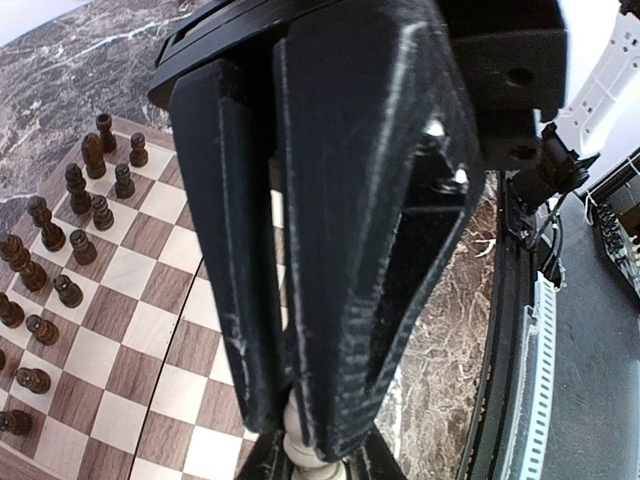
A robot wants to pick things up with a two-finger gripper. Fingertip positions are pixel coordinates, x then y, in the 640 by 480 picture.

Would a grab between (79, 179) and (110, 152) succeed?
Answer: Yes

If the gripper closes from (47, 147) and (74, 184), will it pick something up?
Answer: No

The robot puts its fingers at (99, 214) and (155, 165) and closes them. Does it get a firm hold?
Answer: No

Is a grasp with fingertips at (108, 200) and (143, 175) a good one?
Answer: Yes

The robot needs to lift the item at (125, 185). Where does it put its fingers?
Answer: [[111, 172], [138, 202]]

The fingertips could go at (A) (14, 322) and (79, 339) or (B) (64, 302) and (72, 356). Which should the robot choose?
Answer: A

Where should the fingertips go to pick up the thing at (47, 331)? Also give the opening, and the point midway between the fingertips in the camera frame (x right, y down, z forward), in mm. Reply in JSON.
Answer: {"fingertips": [[14, 330], [78, 333]], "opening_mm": 46, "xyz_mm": [-160, 55, 159]}

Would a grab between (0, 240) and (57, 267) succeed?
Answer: No

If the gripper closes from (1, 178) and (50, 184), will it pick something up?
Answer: No

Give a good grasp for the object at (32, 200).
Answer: [[21, 223], [77, 233]]

